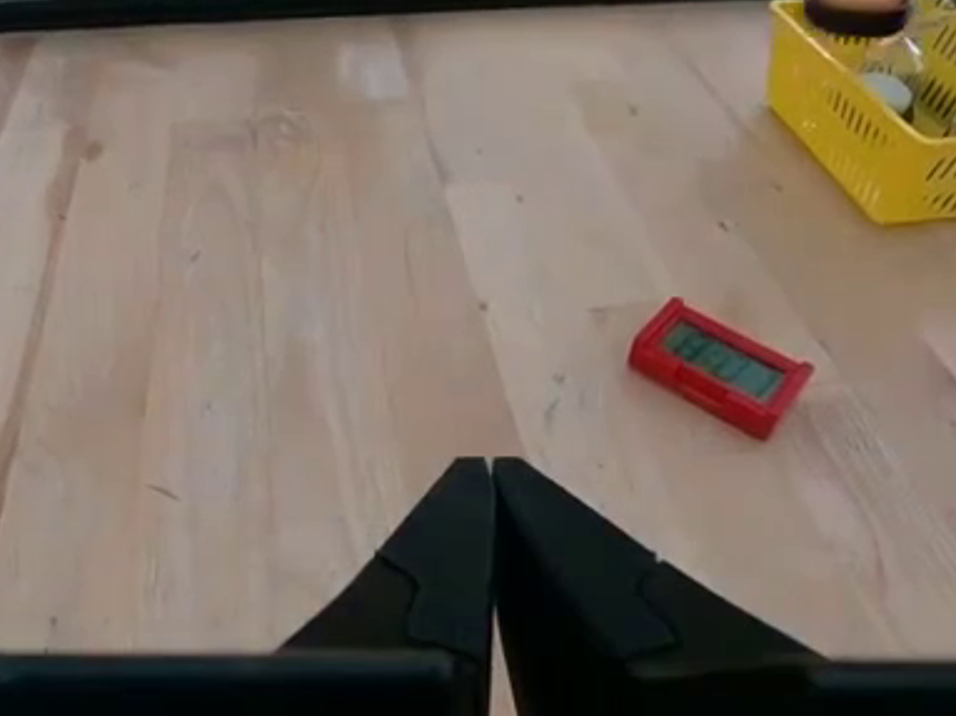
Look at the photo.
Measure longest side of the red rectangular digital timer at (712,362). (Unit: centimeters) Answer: 6.1 cm
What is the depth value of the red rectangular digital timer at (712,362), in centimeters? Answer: 32.3 cm
